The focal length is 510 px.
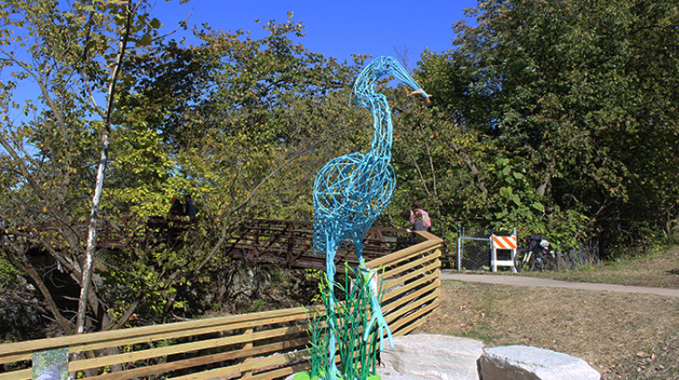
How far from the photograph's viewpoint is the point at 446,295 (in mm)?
8773

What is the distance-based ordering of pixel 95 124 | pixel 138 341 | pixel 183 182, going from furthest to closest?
pixel 183 182, pixel 95 124, pixel 138 341

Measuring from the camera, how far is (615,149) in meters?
15.8

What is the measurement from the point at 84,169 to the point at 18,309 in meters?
8.07

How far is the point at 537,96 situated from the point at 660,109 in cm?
320

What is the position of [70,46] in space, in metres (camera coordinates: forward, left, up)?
(5.82, 3.06, 1.63)

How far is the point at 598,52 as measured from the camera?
1473 centimetres

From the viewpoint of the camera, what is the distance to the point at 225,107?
45.1ft

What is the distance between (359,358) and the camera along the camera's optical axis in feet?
18.3

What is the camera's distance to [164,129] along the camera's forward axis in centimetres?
1284

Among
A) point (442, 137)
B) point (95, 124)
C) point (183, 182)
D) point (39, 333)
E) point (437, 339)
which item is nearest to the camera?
point (437, 339)

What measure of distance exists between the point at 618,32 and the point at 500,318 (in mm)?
11183

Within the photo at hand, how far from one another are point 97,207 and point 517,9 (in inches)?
553

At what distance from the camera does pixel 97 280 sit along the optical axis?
37.6 feet

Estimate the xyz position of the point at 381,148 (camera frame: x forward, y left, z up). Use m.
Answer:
(5.04, -0.41, 0.41)

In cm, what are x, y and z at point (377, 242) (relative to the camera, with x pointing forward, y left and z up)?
(1042, -76, -108)

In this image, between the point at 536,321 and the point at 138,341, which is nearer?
the point at 138,341

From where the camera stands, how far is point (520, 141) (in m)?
15.8

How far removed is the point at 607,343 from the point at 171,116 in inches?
414

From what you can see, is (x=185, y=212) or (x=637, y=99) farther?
(x=637, y=99)

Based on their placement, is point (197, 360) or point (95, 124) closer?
point (197, 360)

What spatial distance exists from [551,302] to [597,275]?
387 centimetres

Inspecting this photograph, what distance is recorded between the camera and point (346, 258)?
1070 cm
